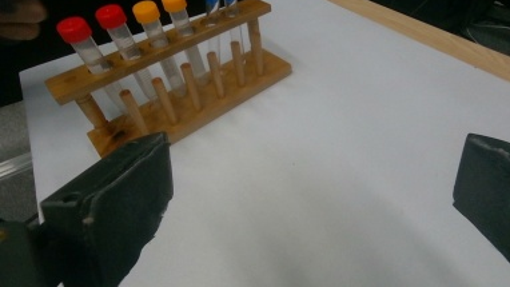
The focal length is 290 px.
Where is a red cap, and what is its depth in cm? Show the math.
Pixel: (74, 30)
Endpoints: (61, 35), (85, 23)
Apparent size = √((85 - 61)² + (35 - 23)²) = 27 px
Actual size ≈ 2.0 cm
Depth = focal length · actual size / apparent size = 290 · 2.0 / 27 = 21.5 cm
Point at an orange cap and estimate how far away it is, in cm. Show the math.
Pixel: (146, 11)
Endpoints: (135, 15), (157, 8)
Apparent size = √((157 - 135)² + (15 - 8)²) = 23 px
Actual size ≈ 2.0 cm
Depth = focal length · actual size / apparent size = 290 · 2.0 / 23 = 25.2 cm
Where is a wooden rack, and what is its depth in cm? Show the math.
Pixel: (174, 115)
Endpoints: (159, 48), (192, 131)
Apparent size = √((192 - 159)² + (131 - 48)²) = 89 px
Actual size ≈ 9.0 cm
Depth = focal length · actual size / apparent size = 290 · 9.0 / 89 = 29.3 cm
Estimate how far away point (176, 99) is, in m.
0.339
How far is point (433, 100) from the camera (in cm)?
33.8
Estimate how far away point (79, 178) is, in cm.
6.2
